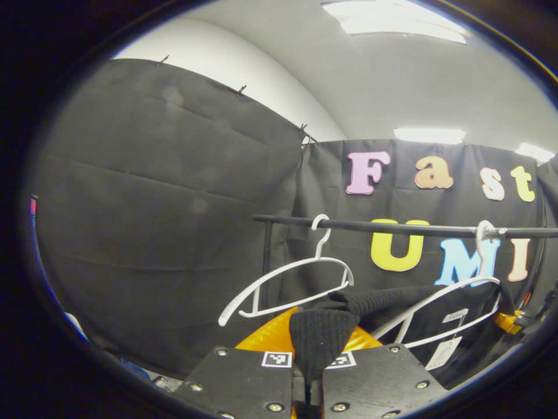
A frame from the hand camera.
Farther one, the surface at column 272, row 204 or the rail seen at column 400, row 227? The surface at column 272, row 204
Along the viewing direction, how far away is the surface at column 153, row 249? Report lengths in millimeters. Approx. 630 millimeters
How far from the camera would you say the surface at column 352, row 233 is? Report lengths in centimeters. Approx. 98.4 centimeters
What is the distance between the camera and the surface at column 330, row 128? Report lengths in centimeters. Approx. 226.7 centimeters
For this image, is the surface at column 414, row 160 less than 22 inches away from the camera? Nope
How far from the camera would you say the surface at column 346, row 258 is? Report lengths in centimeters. Approx. 95.2 centimeters
